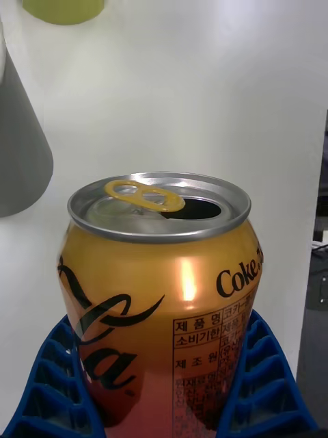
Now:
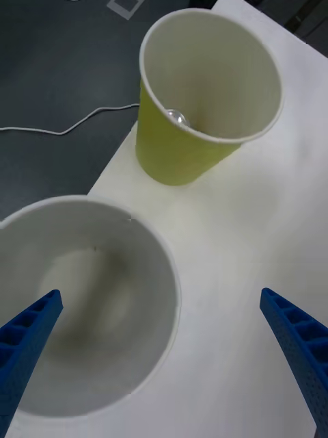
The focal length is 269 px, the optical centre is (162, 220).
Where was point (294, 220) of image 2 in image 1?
[239, 31]
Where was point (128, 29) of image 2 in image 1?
out of view
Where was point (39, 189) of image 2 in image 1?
out of view
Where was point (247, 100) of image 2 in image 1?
out of view
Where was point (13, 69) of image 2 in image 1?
out of view
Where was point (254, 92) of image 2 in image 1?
out of view
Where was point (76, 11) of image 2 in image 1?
out of view
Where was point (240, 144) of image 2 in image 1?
out of view
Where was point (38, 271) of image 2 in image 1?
out of view
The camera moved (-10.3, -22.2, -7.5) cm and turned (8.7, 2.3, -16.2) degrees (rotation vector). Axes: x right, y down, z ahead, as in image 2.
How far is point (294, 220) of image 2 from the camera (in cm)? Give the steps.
In image 1: (239, 31)
Lens distortion: small
Without the rotation = (239, 31) rotated by (-8.7, -2.3, 16.2) degrees = (261, 112)
Disparity in y = 112 − 220 = -108 px
Pixels from centre = 112 − 220 = -108 px
Depth = (focal length × move down − pixels from centre × move ahead) ÷ disparity = (269 × (-22.2) − (-108) × (-7.5)) ÷ (-108) = (-5971.8 − 810) ÷ (-108) = -6781.8 ÷ (-108) = 62.8 cm
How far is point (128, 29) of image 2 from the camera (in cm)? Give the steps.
In image 1: out of view, so can't triangulate
Depth ≈ 158.0 cm
